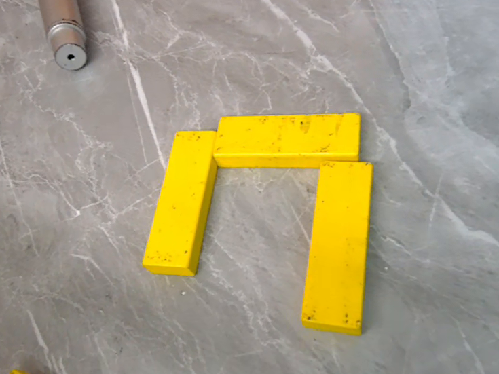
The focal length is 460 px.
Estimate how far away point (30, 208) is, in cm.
32.7
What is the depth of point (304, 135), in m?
0.28
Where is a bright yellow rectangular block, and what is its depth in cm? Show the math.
Position in the image: (174, 244)
Edges: (168, 274), (197, 131)
Span in the image = √((197 - 168)² + (274 - 131)²) = 146 px
Real span ≈ 9.1 cm
Depth = focal length · real span / span in the image = 460 · 9.1 / 146 = 28.7 cm
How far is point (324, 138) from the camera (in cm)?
27.7
